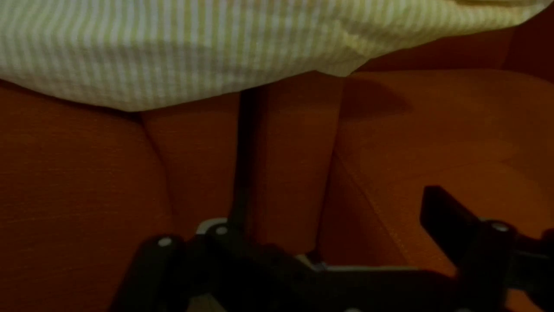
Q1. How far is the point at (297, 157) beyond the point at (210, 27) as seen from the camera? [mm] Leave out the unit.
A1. 119

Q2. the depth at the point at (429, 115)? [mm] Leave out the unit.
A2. 392

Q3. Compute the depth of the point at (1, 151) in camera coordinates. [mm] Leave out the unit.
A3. 206

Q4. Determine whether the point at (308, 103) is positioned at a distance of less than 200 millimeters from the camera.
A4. no

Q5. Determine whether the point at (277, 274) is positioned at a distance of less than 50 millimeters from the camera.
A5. no

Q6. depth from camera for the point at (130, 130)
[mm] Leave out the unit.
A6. 249

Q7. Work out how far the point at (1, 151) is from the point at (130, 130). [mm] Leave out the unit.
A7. 78

